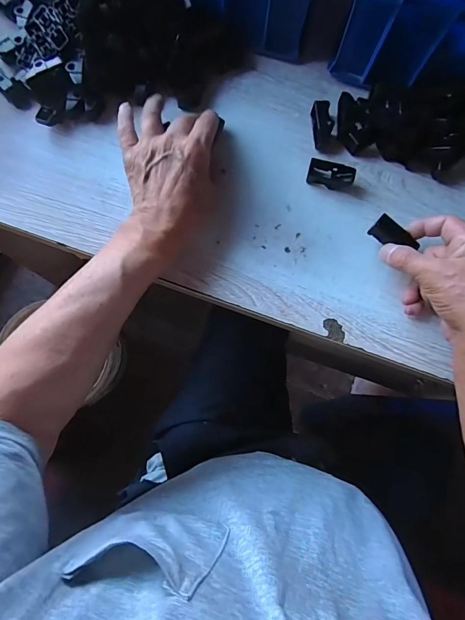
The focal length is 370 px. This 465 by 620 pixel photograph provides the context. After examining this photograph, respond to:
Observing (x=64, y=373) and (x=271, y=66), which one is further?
(x=271, y=66)

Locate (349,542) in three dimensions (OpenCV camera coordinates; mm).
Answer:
(102, 201, 324)

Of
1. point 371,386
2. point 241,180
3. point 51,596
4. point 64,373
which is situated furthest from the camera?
point 371,386

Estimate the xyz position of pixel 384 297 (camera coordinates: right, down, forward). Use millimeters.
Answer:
(160, -13, 395)

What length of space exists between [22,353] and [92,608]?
0.621 feet

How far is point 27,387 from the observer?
0.991 feet

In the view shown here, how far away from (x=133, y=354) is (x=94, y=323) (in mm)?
986

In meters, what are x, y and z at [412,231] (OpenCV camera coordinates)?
(0.182, -0.080, 0.380)

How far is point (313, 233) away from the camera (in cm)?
40.5

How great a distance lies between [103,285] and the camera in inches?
13.36

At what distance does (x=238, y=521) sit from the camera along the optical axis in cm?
33.0

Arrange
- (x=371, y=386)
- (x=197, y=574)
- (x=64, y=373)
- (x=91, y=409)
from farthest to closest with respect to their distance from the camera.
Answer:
(x=91, y=409)
(x=371, y=386)
(x=64, y=373)
(x=197, y=574)

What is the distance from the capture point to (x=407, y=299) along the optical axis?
0.38m

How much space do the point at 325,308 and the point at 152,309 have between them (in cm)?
99.4

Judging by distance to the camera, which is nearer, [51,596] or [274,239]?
[51,596]

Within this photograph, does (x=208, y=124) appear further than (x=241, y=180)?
No

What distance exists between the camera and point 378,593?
0.28m

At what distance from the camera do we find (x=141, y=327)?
130.5 cm

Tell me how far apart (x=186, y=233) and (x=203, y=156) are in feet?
0.24

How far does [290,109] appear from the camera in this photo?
0.43m

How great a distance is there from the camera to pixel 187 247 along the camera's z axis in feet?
1.25

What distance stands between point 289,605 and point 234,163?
15.65 inches

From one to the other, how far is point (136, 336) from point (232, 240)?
0.97 metres
